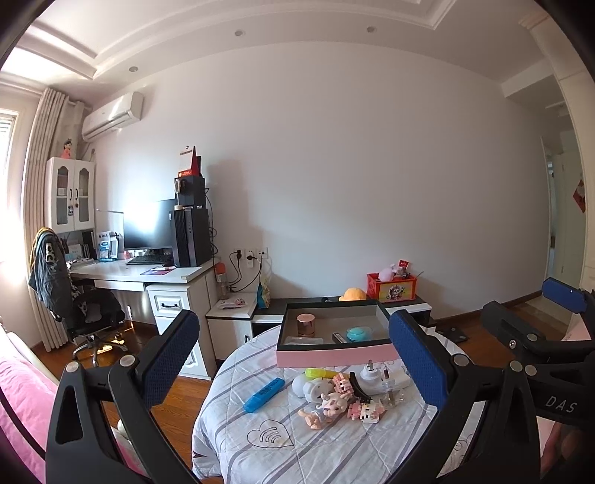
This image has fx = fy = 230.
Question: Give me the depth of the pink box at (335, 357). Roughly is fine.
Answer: approximately 44 centimetres

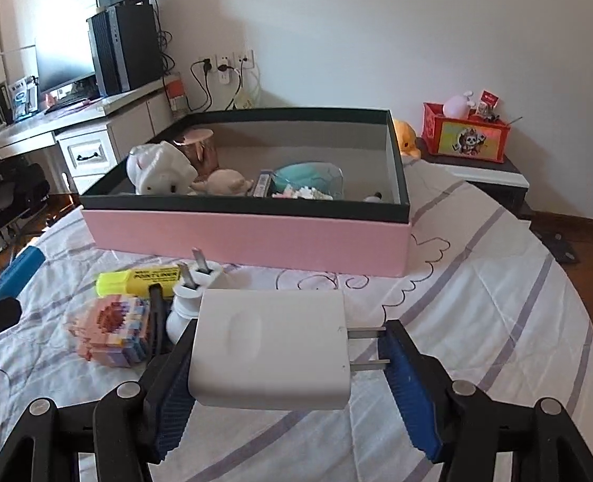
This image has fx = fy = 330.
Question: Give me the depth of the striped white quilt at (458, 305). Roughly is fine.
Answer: approximately 20 centimetres

